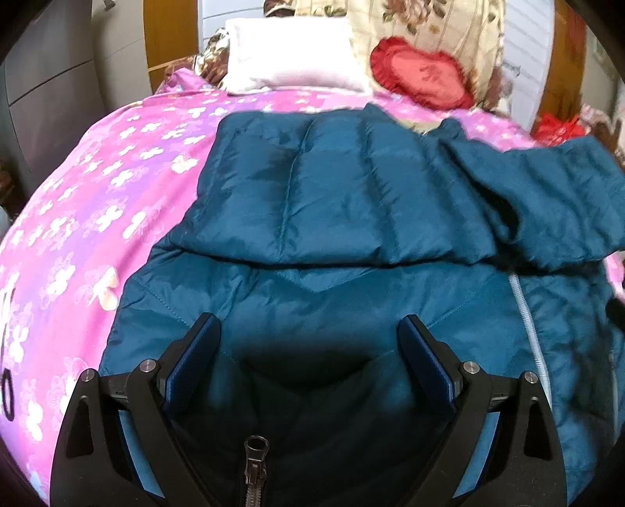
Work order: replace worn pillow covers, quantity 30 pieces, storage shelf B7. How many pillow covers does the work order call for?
30 pieces
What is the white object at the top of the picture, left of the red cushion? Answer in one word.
Pillow
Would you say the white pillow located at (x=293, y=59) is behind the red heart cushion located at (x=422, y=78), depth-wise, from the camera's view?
No
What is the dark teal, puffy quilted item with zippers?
It is a padded jacket.
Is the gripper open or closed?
It is open
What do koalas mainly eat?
Eucalyptus leaves
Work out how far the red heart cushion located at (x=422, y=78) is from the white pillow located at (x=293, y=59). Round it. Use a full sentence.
The distance of the red heart cushion located at (x=422, y=78) from the white pillow located at (x=293, y=59) is about 20 inches.
